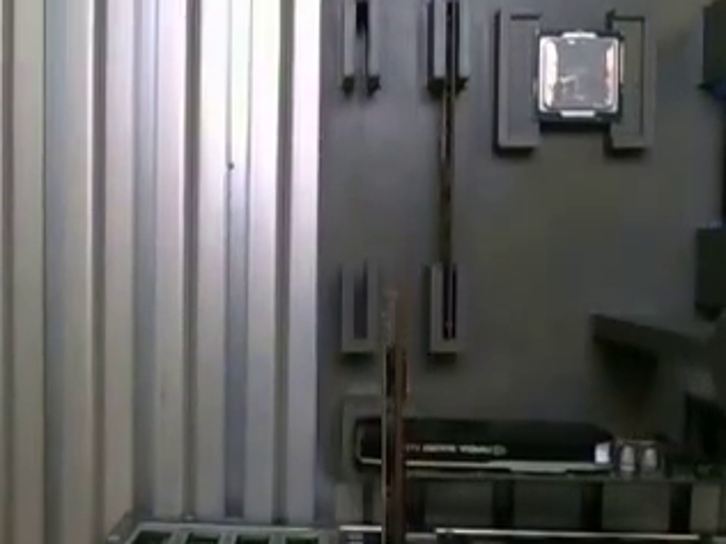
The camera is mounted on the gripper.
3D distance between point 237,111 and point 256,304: 0.08 m
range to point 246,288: 0.39 m
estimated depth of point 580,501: 0.40 m
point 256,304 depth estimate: 0.39 m
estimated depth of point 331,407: 0.39 m
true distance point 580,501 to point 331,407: 0.12 m
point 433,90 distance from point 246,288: 0.11 m
